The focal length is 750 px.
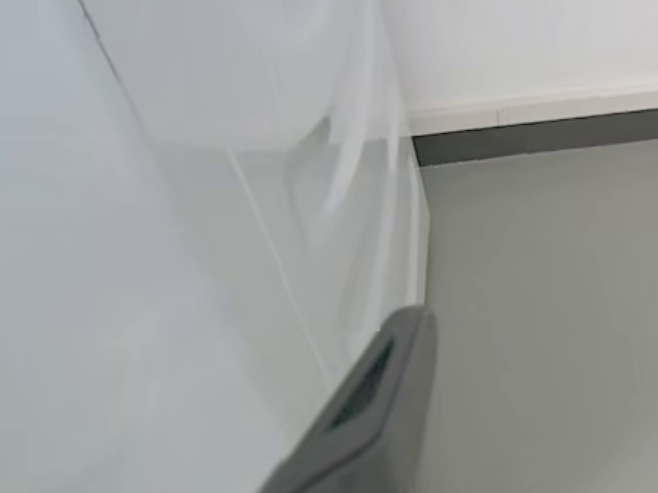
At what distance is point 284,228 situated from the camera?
39.2cm

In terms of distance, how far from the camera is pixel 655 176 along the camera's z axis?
838 millimetres

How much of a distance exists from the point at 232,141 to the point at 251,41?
0.207 feet

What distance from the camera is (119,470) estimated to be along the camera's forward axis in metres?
0.394

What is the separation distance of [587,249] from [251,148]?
51.3 cm

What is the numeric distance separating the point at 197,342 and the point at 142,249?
5.0 cm

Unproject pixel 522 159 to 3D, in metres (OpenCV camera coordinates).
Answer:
(0.239, -0.114, 0.947)

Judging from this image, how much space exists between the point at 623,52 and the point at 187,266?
692mm

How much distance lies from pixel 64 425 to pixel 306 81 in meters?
0.223

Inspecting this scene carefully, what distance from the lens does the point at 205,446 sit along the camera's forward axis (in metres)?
0.377

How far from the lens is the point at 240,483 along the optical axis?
1.298 ft

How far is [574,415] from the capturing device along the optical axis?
0.620 meters

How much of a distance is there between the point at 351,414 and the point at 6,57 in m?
0.202

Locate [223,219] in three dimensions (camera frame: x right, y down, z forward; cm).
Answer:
(-3.9, -1.1, 32.4)

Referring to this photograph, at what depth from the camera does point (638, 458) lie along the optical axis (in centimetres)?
56.5

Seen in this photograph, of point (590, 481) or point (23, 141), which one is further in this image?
point (590, 481)

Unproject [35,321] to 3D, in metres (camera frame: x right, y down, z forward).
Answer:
(-0.107, 0.029, 0.331)

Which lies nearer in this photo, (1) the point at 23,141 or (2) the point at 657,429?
(1) the point at 23,141

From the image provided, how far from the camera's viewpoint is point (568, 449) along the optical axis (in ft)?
1.951

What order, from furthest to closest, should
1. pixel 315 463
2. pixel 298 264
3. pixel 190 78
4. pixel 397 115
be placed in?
pixel 397 115
pixel 298 264
pixel 190 78
pixel 315 463

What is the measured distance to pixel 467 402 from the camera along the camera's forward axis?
66.9cm

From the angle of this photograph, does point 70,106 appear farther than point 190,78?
No

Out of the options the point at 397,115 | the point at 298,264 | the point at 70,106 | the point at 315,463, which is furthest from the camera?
the point at 397,115
